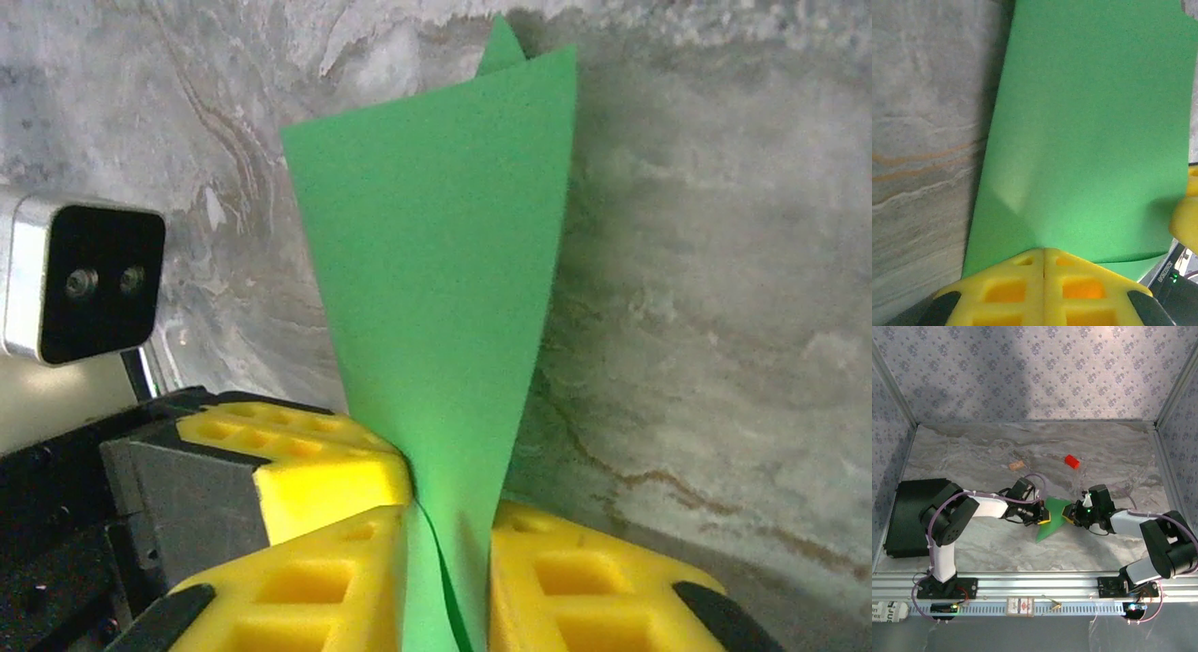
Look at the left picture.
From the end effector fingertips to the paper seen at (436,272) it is 1.8 inches.
